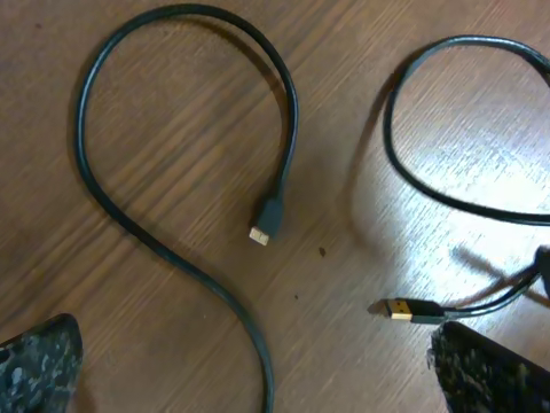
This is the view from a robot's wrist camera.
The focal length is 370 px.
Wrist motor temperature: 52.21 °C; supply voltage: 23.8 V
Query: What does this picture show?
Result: Black cables with metal-tipped plugs lie in loose curves on a shiny brown surface, with parts of a gripper at the lower edges.
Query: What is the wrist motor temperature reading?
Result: 52.21 °C
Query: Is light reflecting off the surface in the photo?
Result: Yes, on the right side.
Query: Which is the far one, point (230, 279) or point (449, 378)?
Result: point (230, 279)
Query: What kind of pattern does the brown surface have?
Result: Streaky wood grain
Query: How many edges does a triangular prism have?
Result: Nine
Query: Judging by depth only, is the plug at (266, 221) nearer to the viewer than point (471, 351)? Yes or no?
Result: no
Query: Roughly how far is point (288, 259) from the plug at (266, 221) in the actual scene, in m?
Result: 0.026 meters
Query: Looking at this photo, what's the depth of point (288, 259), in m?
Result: 0.219 meters
